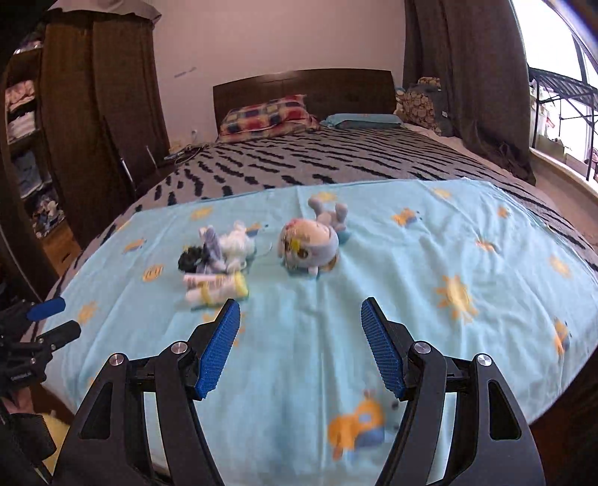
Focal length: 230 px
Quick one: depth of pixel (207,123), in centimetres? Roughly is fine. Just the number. 164
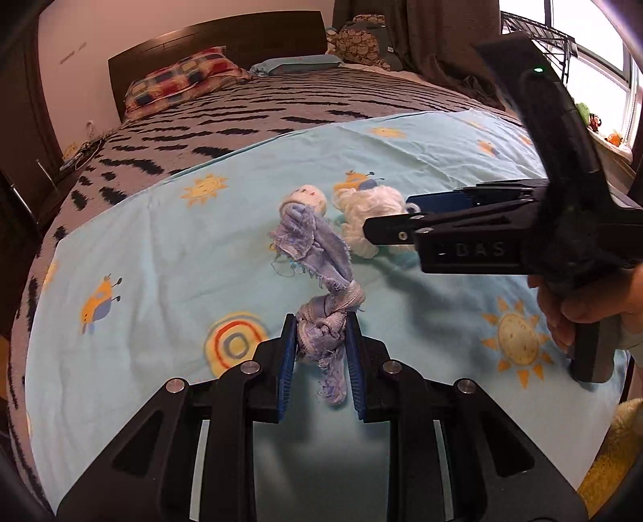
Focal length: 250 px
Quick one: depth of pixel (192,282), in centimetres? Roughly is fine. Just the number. 17
